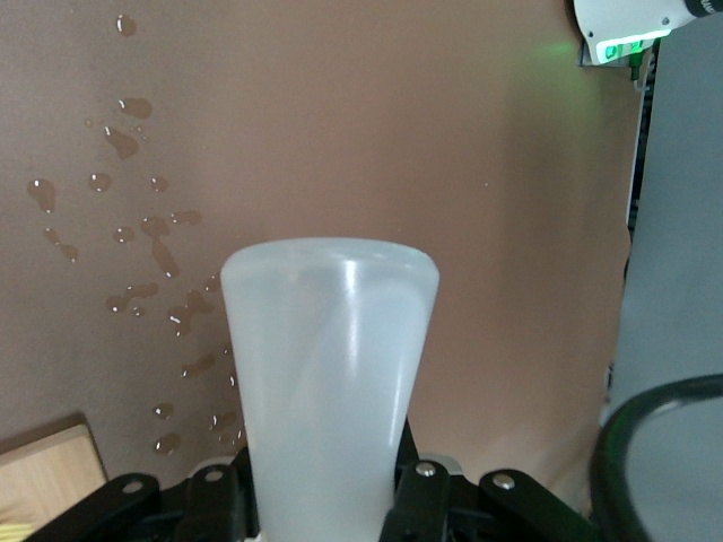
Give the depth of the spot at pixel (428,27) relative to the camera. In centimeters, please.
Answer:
41.0 centimeters
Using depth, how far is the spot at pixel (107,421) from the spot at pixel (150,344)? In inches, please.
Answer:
2.5 inches
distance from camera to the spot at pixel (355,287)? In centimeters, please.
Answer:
11.4 centimeters
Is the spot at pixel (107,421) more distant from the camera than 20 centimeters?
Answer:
yes
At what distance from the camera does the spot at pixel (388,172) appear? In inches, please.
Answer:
16.6 inches
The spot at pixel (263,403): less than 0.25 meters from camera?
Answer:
yes
